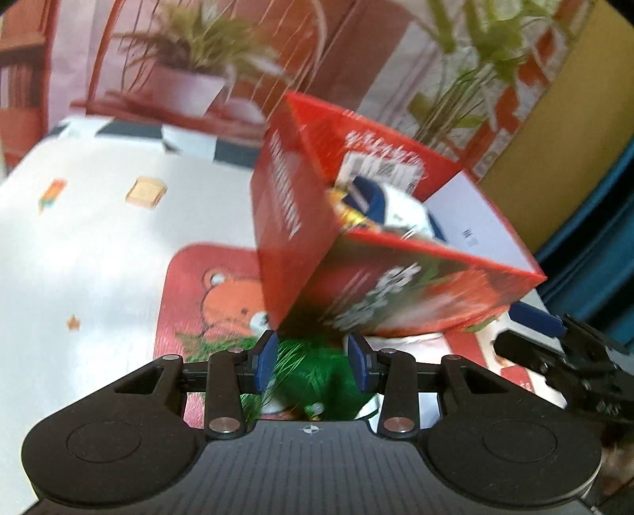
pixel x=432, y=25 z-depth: 0.410 m
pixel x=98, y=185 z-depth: 0.242 m
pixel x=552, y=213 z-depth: 0.665 m
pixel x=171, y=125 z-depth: 0.467 m
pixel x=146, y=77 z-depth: 0.390 m
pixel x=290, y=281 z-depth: 0.182 m
